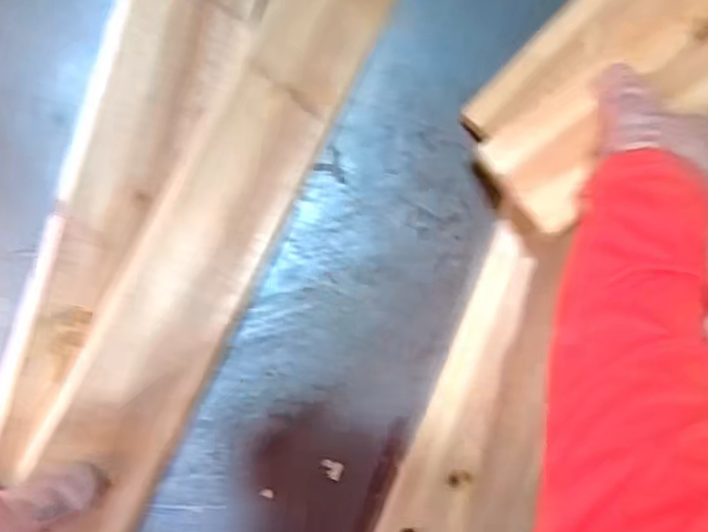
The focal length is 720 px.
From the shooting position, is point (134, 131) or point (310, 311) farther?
point (310, 311)

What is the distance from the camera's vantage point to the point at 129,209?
408 millimetres

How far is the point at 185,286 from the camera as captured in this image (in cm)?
42.3

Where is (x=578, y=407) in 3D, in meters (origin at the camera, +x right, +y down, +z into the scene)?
(0.107, 0.068, 0.349)

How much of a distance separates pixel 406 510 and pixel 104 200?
0.285 metres

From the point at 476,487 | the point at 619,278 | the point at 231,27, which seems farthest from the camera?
the point at 476,487

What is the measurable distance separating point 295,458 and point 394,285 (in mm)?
139

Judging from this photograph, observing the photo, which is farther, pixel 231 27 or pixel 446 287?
pixel 446 287

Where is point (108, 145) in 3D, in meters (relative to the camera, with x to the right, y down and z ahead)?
(-0.137, -0.067, 0.392)

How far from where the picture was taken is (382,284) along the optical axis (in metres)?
0.508

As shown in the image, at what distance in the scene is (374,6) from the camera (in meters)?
0.486

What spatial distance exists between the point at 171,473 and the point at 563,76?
0.378 m

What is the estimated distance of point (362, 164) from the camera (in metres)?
0.506

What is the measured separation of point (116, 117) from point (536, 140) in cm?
26.8

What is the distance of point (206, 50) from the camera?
1.369 ft

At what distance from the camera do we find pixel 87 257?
1.301 feet

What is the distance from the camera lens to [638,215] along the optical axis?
38.7cm

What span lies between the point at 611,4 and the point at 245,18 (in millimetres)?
255

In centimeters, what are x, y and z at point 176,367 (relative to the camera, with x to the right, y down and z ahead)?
(-10.8, 6.1, 42.9)

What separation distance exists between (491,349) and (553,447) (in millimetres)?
160

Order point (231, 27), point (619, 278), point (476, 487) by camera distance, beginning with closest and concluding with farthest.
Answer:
point (619, 278)
point (231, 27)
point (476, 487)

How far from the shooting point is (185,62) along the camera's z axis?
1.347ft

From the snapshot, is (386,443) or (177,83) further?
(386,443)
